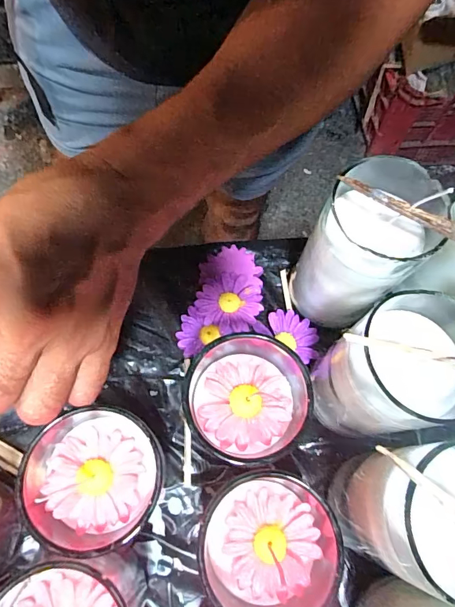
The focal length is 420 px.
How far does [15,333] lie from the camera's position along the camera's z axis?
184mm

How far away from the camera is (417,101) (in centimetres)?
109.4

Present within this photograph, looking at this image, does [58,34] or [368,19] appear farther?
[58,34]

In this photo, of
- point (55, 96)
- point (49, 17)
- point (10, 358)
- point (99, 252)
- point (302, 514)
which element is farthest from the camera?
point (55, 96)

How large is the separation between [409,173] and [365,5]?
9.5cm

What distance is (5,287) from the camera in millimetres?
179

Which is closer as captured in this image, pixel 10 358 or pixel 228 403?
pixel 10 358

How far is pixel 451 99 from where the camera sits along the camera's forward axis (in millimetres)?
1071

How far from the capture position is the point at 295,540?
0.228 metres

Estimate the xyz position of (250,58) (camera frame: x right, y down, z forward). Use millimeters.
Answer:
(13, -139, 237)

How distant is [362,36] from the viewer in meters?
0.242

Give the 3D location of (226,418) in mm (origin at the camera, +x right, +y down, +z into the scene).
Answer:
(-1, 68, 246)

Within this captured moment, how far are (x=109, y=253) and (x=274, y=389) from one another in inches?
4.90

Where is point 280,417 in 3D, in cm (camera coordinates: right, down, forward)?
(3.1, 6.7, 24.7)

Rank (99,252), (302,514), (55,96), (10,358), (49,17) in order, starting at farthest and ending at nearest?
(55,96), (49,17), (302,514), (99,252), (10,358)

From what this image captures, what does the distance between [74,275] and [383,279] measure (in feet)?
0.570

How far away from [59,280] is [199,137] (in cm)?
10.9

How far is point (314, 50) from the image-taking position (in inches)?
9.48

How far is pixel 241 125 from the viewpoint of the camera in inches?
9.38

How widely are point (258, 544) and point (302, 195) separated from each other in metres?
1.112

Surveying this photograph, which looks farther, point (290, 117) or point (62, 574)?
point (290, 117)

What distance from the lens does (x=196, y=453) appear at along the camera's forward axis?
1.006 ft

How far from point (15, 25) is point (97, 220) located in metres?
0.398
